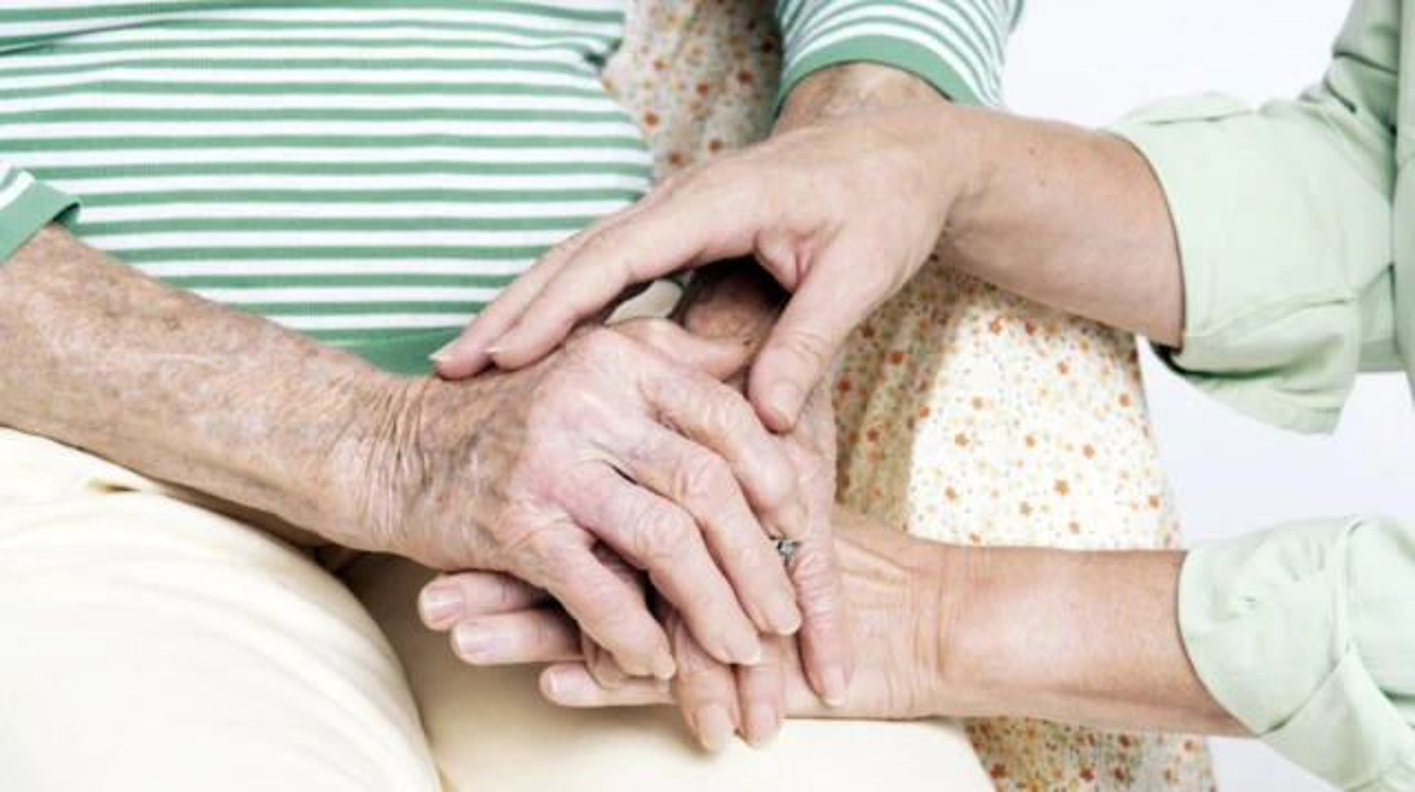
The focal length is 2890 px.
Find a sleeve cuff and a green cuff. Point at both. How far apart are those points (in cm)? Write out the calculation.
Sleeve cuff: at (1263, 255), depth: about 107.3 cm
Green cuff: at (883, 58), depth: about 111.5 cm
Gap across the image: about 15.9 cm
Depth gap = 111.5 - 107.3 = 4.2 cm
Distance = sqrt(gap across the image^2 + depth gap^2) = sqrt(15.9^2 + 4.2^2) = 16.4 cm
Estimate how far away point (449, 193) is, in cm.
105.6
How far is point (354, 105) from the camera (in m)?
1.044
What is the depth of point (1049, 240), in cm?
107.1
